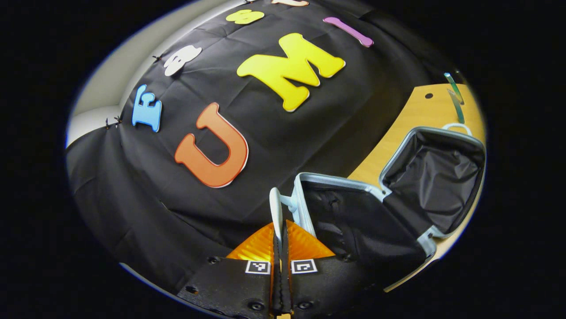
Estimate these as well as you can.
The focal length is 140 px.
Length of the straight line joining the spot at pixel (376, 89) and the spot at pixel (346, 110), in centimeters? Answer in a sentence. The spot at pixel (376, 89) and the spot at pixel (346, 110) are 19.6 cm apart.
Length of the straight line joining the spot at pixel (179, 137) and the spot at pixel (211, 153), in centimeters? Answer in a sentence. The spot at pixel (179, 137) and the spot at pixel (211, 153) are 17.7 cm apart.
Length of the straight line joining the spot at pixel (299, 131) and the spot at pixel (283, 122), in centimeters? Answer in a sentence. The spot at pixel (299, 131) and the spot at pixel (283, 122) are 5.9 cm apart.
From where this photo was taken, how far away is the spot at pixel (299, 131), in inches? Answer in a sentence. The camera is separated from the spot at pixel (299, 131) by 16.9 in.
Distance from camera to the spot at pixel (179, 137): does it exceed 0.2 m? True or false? true
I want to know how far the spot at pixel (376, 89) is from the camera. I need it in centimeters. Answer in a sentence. From the lens, the spot at pixel (376, 89) is about 39.1 cm away.
